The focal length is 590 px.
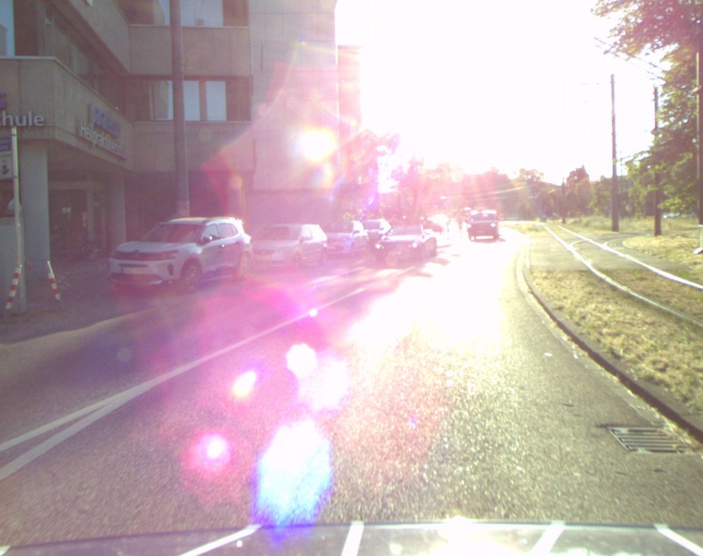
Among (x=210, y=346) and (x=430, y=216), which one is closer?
(x=210, y=346)

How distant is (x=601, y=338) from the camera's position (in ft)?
25.4

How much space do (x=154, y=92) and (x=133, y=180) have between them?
427 cm

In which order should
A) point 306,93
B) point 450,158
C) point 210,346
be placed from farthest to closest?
point 450,158
point 306,93
point 210,346

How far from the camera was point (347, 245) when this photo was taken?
24047mm

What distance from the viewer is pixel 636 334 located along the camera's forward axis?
7833 millimetres

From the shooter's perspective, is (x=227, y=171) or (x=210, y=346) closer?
(x=210, y=346)

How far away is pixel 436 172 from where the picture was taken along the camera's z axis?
57928 millimetres

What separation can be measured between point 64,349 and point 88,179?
15894 millimetres

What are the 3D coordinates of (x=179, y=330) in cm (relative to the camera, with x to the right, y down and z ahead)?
(-269, 79, 944)

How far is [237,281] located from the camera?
1562 cm

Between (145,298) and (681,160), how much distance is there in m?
22.1

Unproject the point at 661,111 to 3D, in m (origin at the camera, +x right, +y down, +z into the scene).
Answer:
(12.90, -6.94, 23.84)

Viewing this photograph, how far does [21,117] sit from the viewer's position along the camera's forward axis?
1409 cm

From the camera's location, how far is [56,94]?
47.2 feet

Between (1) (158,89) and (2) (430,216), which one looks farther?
(2) (430,216)

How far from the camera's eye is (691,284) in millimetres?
13036

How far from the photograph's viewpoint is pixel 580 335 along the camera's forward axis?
800 cm

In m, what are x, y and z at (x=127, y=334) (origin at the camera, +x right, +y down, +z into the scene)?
(-3.40, 0.83, 9.17)

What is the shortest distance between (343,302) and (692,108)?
15.6 metres

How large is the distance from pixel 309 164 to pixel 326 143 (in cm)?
183

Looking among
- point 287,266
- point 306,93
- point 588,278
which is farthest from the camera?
point 306,93

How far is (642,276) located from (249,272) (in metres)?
9.97
